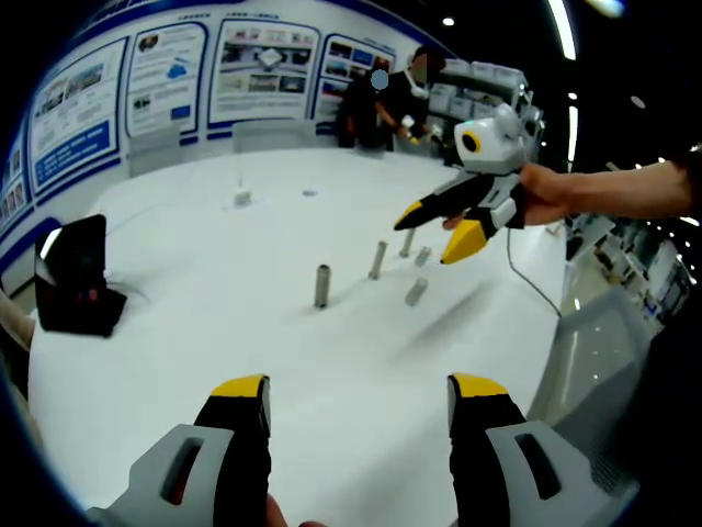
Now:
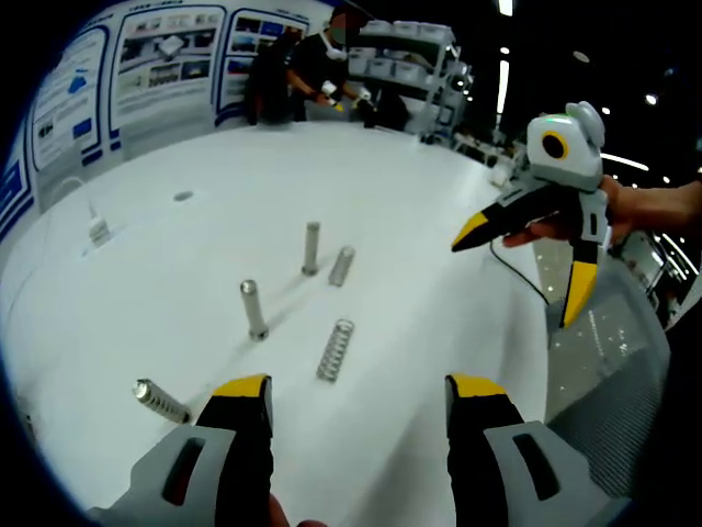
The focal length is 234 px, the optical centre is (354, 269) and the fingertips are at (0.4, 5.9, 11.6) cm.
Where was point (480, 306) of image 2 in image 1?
[499, 316]
